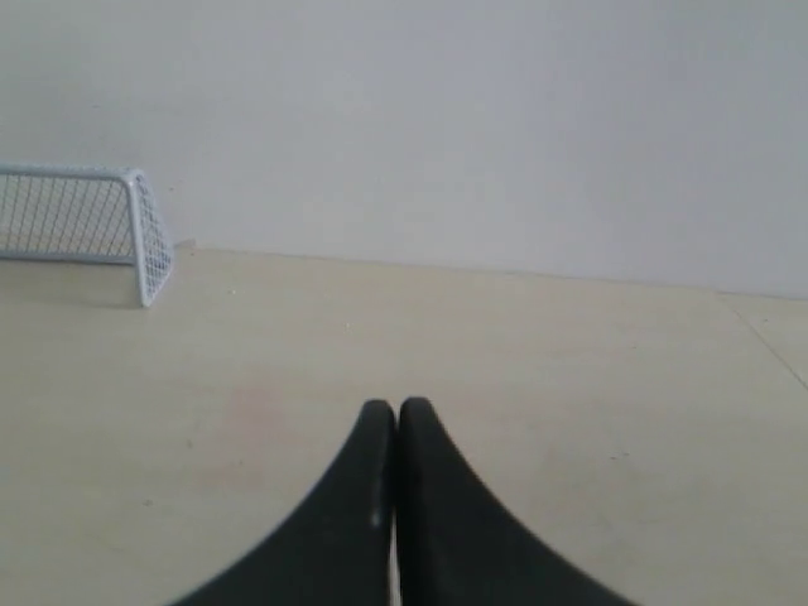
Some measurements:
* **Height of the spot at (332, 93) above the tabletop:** 7.3 inches
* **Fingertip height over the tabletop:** 8.5 inches
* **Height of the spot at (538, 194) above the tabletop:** 3.9 inches
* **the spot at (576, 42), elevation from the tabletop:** 9.8 inches
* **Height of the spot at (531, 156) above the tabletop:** 5.5 inches
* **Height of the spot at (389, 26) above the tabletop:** 9.8 inches
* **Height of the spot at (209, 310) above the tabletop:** 0.0 inches
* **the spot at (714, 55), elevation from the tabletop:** 9.8 inches
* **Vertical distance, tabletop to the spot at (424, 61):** 8.7 inches
